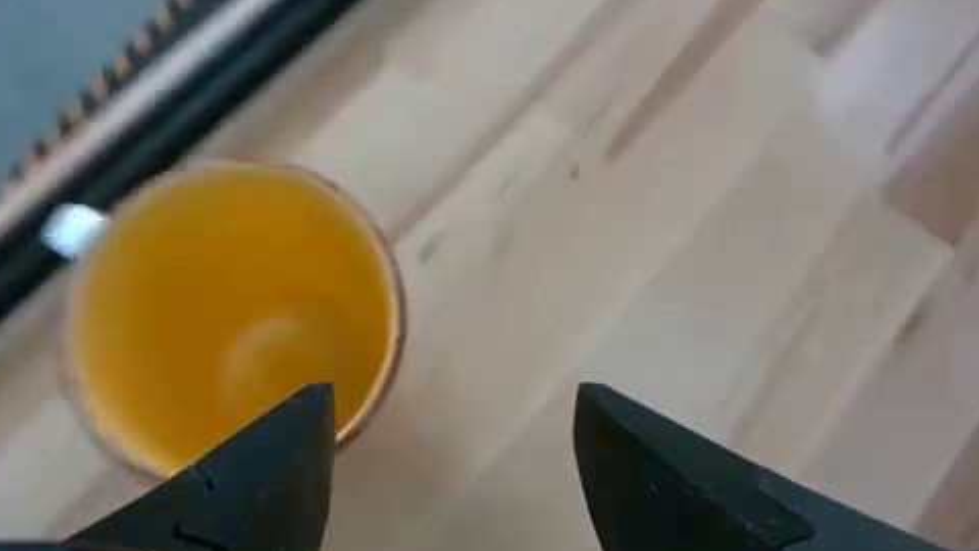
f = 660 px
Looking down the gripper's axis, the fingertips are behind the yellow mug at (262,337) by 5 inches.
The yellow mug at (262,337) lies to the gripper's left.
